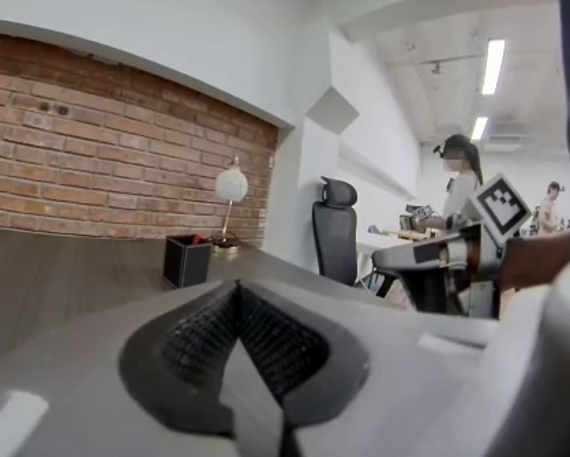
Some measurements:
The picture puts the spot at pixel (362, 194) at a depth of 247 cm.
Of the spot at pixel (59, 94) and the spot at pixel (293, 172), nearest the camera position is the spot at pixel (59, 94).
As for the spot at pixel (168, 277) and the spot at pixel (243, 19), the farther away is the spot at pixel (243, 19).
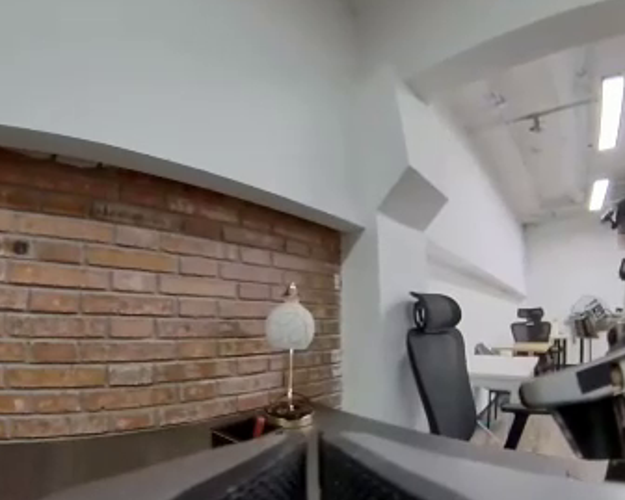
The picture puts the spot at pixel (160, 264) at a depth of 69 cm.
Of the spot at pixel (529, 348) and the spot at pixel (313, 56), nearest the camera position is the spot at pixel (313, 56).
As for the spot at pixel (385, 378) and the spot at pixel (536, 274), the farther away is the spot at pixel (536, 274).
